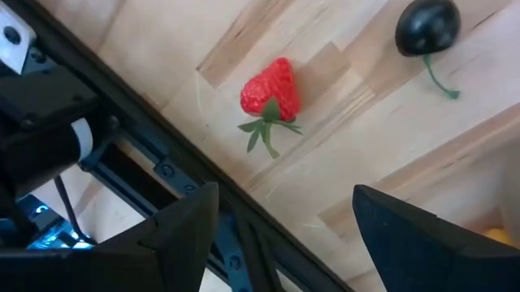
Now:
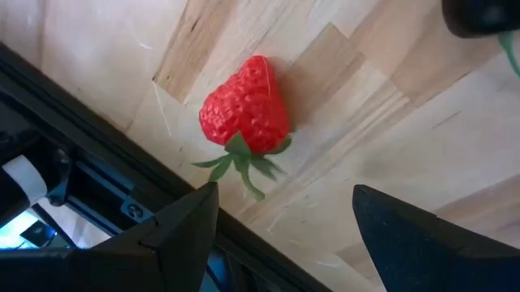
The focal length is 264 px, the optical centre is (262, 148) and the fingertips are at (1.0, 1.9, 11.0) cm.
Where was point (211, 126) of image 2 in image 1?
[253, 99]
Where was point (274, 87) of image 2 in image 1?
[293, 78]
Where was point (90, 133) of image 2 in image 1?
[136, 107]
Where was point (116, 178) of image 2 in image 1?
[154, 143]
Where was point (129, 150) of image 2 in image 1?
[164, 124]
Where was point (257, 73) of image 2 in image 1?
[283, 68]
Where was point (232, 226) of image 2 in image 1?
[239, 192]
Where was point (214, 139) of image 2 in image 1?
[254, 108]
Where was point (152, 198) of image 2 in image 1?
[183, 160]
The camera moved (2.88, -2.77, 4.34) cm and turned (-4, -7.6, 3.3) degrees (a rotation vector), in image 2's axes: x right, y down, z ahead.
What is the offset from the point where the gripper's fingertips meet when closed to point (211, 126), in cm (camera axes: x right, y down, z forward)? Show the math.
Match in image 1: (253, 99)
Lens distortion: small
Corrected for the turn = (253, 99) rotated by (4, 7.6, -3.3) degrees = (285, 79)
Disparity in x = 285 - 211 = 74 px
Pixels from centre = 285 - 262 = 23 px
Depth = (focal length * move right - pixels from centre * move ahead) / disparity = (264 * 2.88 - 23 * 4.34) / 74 = (760.32 - 99.82) / 74 = 660.5 / 74 = 8.9 cm
Right of the camera = (x - centre x) * depth / focal length = (211 - 262) * 8.9 / 264 = -1.7 cm
Down from the camera = (y - centre y) * depth / focal length = (126 - 148) * 8.9 / 264 = -0.7 cm
Offset = (right, down, depth) - fingertips = (-1.7, -0.7, 8.9) - (1.0, 1.9, 11.0) = (-2.7, -2.6, -2.1) cm
Between the fingers? no
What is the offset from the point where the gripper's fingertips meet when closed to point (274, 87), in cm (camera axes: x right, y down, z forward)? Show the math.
Match in image 1: (293, 78)
Lens distortion: small
Corrected for the turn = (293, 78) rotated by (4, 7.6, -3.3) degrees = (325, 53)
Disparity in x = 325 - 274 = 51 px
Pixels from centre = 325 - 262 = 63 px
Depth = (focal length * move right - pixels from centre * move ahead) / disparity = (264 * 2.88 - 63 * 4.34) / 51 = (760.32 - 273.42) / 51 = 486.9 / 51 = 9.5 cm
Right of the camera = (x - centre x) * depth / focal length = (274 - 262) * 9.5 / 264 = 0.4 cm
Down from the camera = (y - centre y) * depth / focal length = (87 - 148) * 9.5 / 264 = -2.2 cm
Offset = (right, down, depth) - fingertips = (0.4, -2.2, 9.5) - (1.0, 1.9, 11.0) = (-0.6, -4.1, -1.5) cm
Between the fingers? no
